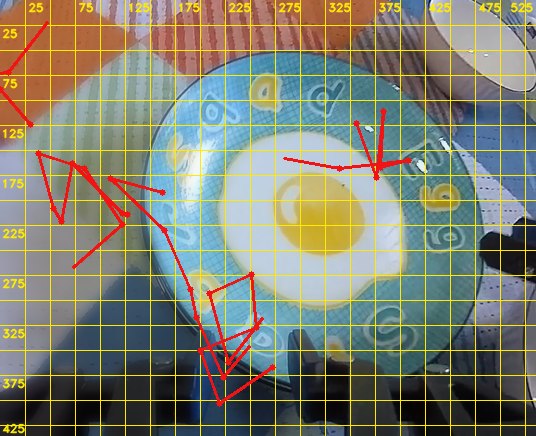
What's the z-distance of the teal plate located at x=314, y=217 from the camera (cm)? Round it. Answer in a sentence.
The teal plate located at x=314, y=217 sits 25 centimeters from the camera.

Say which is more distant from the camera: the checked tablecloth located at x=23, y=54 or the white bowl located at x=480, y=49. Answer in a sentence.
Of the two, the checked tablecloth located at x=23, y=54 and the white bowl located at x=480, y=49, the farther is the white bowl.

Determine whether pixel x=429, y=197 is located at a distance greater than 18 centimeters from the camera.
yes

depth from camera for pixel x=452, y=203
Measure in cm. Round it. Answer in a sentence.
The z-distance from the camera to pixel x=452, y=203 is 26 centimeters.

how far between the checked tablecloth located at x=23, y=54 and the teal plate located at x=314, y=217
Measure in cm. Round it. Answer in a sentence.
distance from the checked tablecloth located at x=23, y=54 to the teal plate located at x=314, y=217 is roughly 25 centimeters

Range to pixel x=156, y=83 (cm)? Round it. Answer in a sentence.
From the viewpoint of this photo, pixel x=156, y=83 is 29 centimeters away.

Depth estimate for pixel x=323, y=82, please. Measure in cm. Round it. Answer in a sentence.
Measured from the camera, pixel x=323, y=82 is 27 centimeters away.

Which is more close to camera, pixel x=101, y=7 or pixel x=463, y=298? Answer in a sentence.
Looking at pixel x=101, y=7 and pixel x=463, y=298, the camera sits closer to pixel x=463, y=298.

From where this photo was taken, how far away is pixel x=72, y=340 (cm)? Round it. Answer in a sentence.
From where the picture was taken, pixel x=72, y=340 is about 21 centimeters away.

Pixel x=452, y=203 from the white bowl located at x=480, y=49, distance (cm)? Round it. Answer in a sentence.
The distance from pixel x=452, y=203 to the white bowl located at x=480, y=49 is 20 centimeters.

